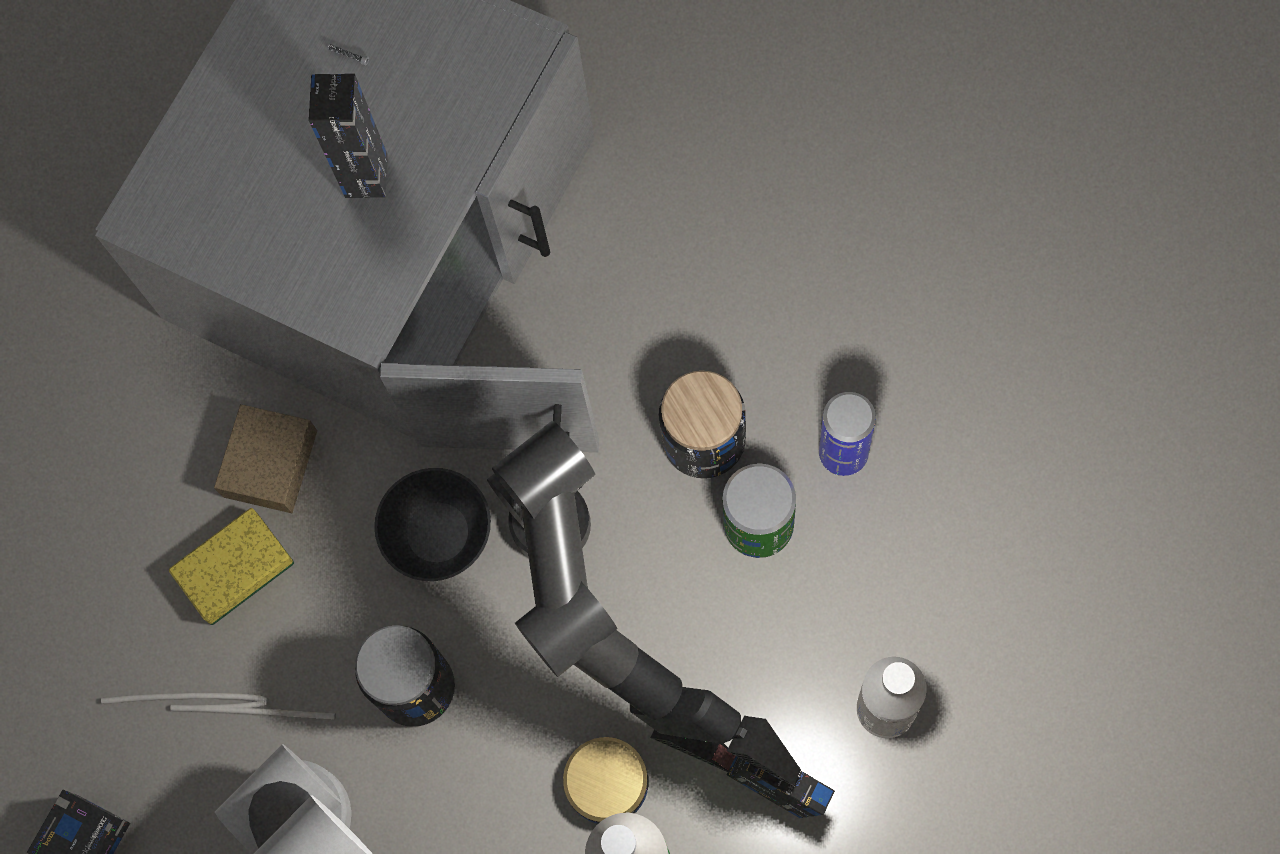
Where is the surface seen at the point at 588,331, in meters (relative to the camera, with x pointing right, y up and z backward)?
(-0.056, 0.104, -2.225)

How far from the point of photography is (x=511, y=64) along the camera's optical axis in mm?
2054

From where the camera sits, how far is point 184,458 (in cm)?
220.6

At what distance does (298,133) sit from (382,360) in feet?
0.846

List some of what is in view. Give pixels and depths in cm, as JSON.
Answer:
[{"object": "box", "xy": [348, 135], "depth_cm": 188.1}, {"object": "sponge", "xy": [231, 566], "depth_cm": 213.7}]

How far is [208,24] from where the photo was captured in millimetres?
2359

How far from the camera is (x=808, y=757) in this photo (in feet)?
6.818

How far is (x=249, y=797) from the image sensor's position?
1.965 meters

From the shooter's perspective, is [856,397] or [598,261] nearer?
[856,397]

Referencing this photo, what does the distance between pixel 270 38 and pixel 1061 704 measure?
105.5 cm

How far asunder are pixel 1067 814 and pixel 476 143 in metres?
0.897

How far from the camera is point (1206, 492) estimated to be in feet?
7.012

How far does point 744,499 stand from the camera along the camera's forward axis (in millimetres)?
2047

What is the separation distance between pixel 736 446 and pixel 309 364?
1.473 feet

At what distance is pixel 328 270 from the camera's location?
199.9 centimetres

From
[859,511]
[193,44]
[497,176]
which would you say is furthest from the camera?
[193,44]

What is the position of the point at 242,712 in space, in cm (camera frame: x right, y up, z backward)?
(-41.3, -29.7, -211.6)

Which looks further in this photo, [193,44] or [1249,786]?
[193,44]
